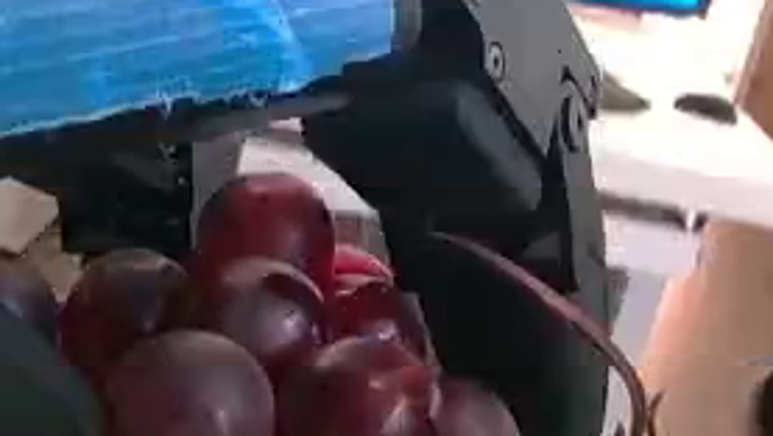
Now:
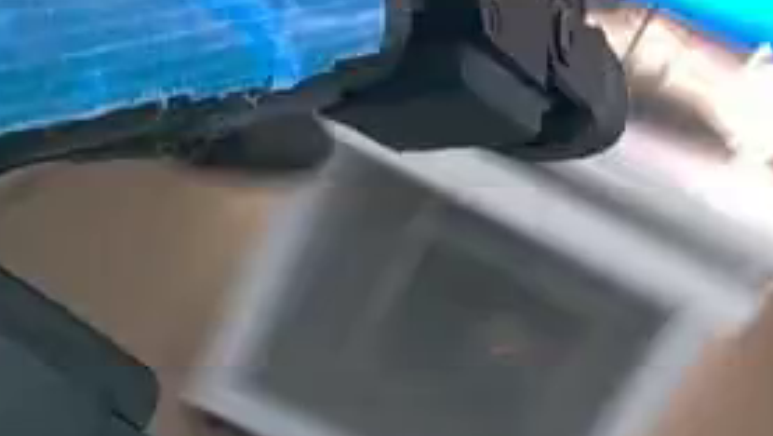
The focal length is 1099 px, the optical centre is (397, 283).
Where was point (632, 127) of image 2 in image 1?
hidden
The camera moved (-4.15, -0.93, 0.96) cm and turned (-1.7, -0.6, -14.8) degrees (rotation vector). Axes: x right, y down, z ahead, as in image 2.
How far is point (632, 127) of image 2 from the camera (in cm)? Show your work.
In image 1: hidden, so can't triangulate
Estimated depth ≈ 121.8 cm
